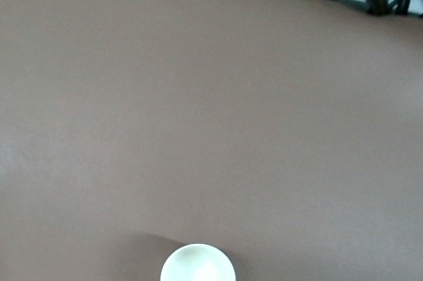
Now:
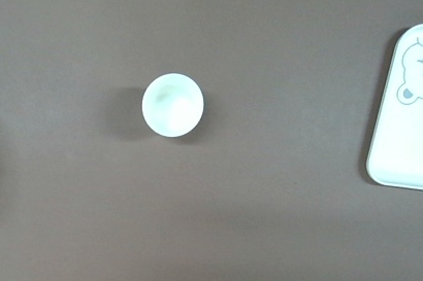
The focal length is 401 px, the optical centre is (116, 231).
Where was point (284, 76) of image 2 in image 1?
[331, 250]
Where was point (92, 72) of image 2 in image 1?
[109, 209]
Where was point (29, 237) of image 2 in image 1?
out of view
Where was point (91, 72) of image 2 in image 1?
[108, 209]
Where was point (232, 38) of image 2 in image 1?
[277, 198]
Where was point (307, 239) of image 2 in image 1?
out of view
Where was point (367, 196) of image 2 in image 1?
out of view
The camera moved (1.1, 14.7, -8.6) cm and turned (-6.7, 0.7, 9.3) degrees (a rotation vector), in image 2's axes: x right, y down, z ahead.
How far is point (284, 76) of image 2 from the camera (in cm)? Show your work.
Match in image 1: (331, 250)
Lens distortion: small
Without the rotation = (331, 250) rotated by (6.7, -0.7, -9.3) degrees = (323, 169)
Parallax in y = 169 − 76 = 93 px
Pixels from centre = 169 − 231 = -62 px
Depth = (focal length × move down − pixels from centre × move ahead) / parallax = (401 × 14.7 − (-62) × (-8.6)) / 93 = (5894.7 − 533.2) / 93 = 5361.5 / 93 = 57.7 cm
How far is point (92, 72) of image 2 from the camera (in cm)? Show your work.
Match in image 1: (109, 209)
Lens distortion: small
Without the rotation = (109, 209) rotated by (6.7, -0.7, -9.3) degrees = (97, 163)
Parallax in y = 163 − 72 = 91 px
Pixels from centre = 163 − 231 = -68 px
Depth = (focal length × move down − pixels from centre × move ahead) / parallax = (401 × 14.7 − (-68) × (-8.6)) / 91 = (5894.7 − 584.8) / 91 = 5309.9 / 91 = 58.4 cm
